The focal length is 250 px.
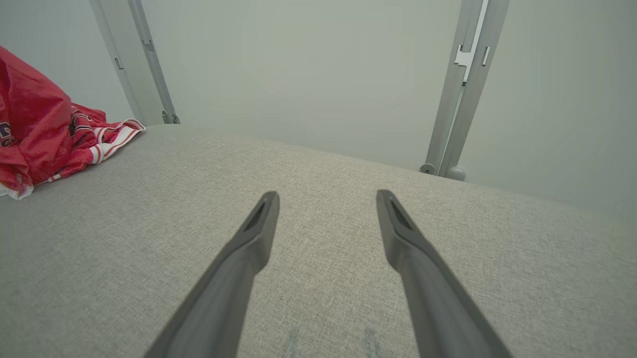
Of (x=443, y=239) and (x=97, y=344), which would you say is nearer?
(x=97, y=344)

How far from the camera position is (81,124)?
1.262ft

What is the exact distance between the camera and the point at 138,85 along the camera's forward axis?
0.883 m

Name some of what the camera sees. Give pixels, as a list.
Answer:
- red garment (34, 120)

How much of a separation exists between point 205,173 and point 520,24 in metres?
0.579

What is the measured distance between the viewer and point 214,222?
9.68 inches

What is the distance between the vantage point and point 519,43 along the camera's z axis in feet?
1.411

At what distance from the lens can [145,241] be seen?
8.96 inches

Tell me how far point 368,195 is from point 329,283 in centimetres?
12.4

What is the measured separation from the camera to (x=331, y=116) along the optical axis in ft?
2.212

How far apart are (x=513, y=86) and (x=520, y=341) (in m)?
0.491

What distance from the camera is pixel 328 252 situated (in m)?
0.211

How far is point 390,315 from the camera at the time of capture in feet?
0.544

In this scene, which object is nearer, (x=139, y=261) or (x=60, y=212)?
(x=139, y=261)

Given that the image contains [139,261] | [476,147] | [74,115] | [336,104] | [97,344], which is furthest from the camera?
[336,104]

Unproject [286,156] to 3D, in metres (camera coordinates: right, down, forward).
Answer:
(-0.048, -0.033, 0.381)

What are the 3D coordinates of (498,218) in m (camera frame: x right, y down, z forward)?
(0.189, 0.042, 0.256)

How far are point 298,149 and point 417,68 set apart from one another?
327 mm
